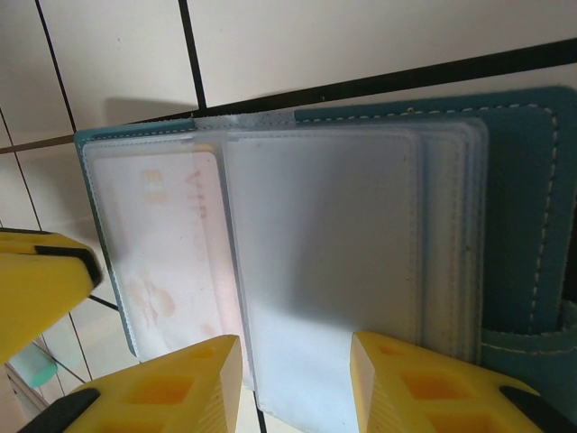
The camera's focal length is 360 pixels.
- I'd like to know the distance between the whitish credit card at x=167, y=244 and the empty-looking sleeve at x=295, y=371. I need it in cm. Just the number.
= 6.3
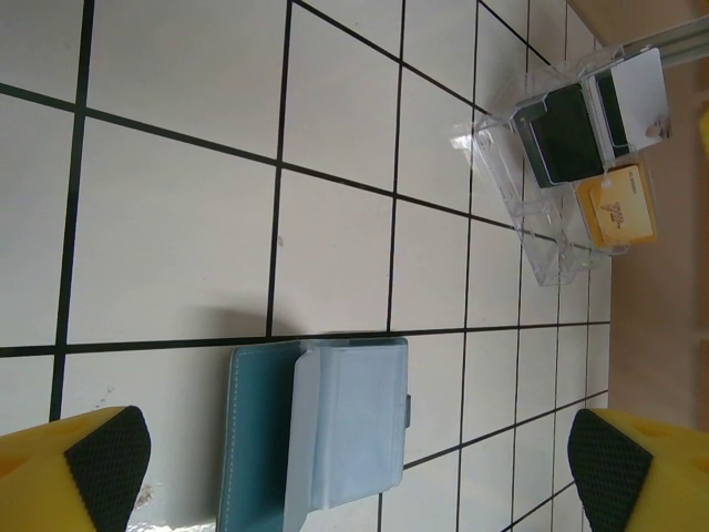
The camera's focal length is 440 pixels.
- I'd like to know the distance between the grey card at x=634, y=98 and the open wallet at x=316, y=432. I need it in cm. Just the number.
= 38.7
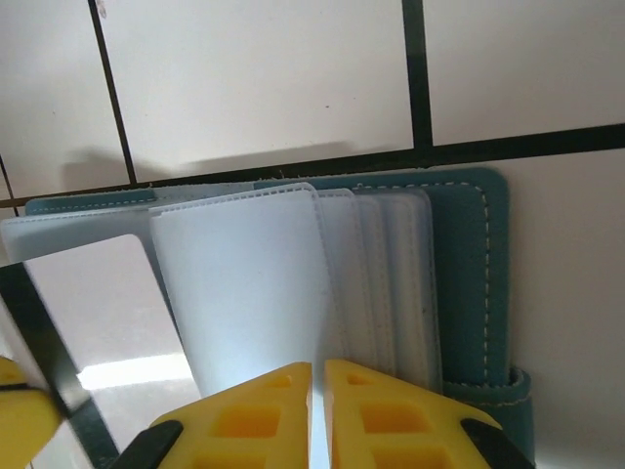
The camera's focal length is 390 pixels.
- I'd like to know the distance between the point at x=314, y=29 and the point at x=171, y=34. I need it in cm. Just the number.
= 4.6
